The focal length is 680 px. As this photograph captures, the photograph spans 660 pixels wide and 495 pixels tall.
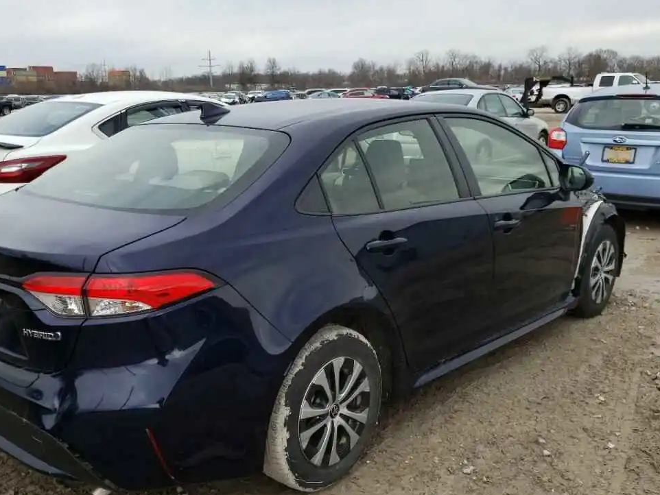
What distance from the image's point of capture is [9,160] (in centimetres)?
560

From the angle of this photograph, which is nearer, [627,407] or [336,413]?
[336,413]

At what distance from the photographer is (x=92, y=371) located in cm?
225

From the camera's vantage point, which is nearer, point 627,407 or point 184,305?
point 184,305

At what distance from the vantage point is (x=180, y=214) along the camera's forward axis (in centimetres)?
258

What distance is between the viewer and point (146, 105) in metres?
6.86

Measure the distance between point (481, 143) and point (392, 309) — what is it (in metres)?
1.40

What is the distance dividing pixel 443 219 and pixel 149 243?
5.11ft

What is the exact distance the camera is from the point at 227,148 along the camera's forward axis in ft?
9.98

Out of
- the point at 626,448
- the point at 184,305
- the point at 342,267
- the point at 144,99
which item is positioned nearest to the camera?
the point at 184,305

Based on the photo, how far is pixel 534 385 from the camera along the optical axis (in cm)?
398

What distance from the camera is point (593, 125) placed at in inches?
318

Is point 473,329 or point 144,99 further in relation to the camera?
point 144,99

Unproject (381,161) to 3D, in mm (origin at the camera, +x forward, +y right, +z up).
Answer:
(3289, 245, 410)

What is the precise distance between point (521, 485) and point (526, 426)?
1.77ft

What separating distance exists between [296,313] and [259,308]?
6.5 inches

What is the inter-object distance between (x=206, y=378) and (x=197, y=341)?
5.4 inches

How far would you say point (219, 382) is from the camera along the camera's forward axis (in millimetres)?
2389

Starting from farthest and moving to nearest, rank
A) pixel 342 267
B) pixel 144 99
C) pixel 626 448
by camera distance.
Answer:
pixel 144 99 > pixel 626 448 > pixel 342 267

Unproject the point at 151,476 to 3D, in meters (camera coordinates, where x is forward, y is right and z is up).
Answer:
(2.37, -0.63, -0.81)

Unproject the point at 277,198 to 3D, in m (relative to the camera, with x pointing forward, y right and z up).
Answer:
(2.72, -0.21, 0.20)

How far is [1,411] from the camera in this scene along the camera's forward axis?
7.93 ft

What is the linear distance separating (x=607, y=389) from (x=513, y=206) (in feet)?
3.86
